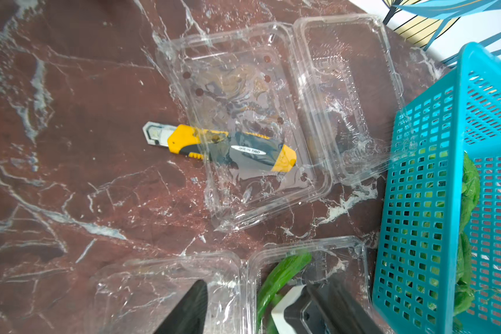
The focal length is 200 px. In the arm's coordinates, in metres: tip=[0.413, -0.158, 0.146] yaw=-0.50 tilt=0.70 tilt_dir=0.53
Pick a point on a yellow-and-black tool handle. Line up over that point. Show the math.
Yellow-and-black tool handle: at (248, 149)
Where the gripper would land: (219, 239)
Gap right in the image ≈ 0.025 m
Gap up in the image ≈ 0.089 m
Image right, in the arm's axes = (cos(yaw), sin(yaw)) = (cos(-0.50), sin(-0.50)) = (0.878, -0.479)
Image up, in the arm's axes = (-sin(yaw), cos(yaw)) = (0.479, 0.878)
Move = gap right × image right + gap up × image up = 0.025 × (0.878, -0.479) + 0.089 × (0.479, 0.878) = (0.065, 0.066) m
Target = tip + move = (0.413, -0.158) + (0.065, 0.066) = (0.478, -0.092) m
Distance to move = √(0.065² + 0.066²) = 0.093 m
Lined up before moving (within 0.02 m)? 0.093 ≥ 0.02, so no
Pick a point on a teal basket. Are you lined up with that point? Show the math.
Teal basket: at (480, 113)
Where the gripper would land: (219, 239)
Gap right in the image ≈ 0.351 m
Gap up in the image ≈ 0.153 m
Image right, in the arm's axes = (cos(yaw), sin(yaw)) = (cos(-0.50), sin(-0.50)) = (0.878, -0.479)
Image up, in the arm's axes = (-sin(yaw), cos(yaw)) = (0.479, 0.878)
Move = gap right × image right + gap up × image up = 0.351 × (0.878, -0.479) + 0.153 × (0.479, 0.878) = (0.381, -0.034) m
Target = tip + move = (0.413, -0.158) + (0.381, -0.034) = (0.794, -0.192) m
Distance to move = √(0.381² + (-0.034)²) = 0.383 m
Lined up (within 0.02 m)? 0.383 ≥ 0.02, so no
